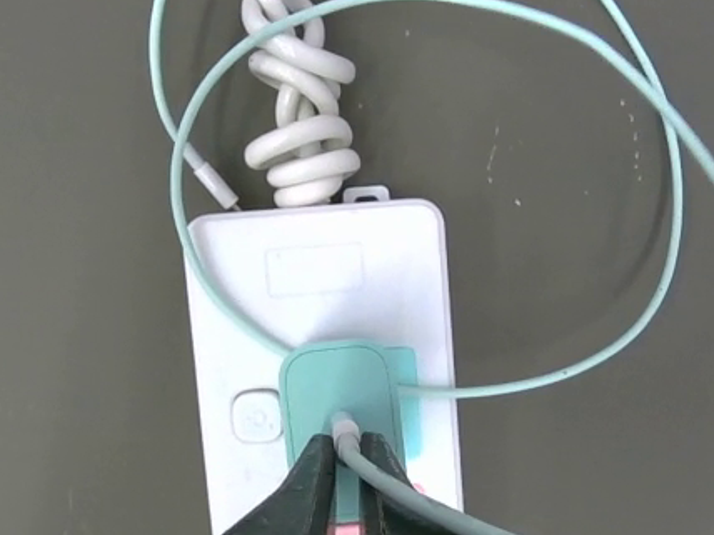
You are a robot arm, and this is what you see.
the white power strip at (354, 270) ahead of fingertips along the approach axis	0.064 metres.
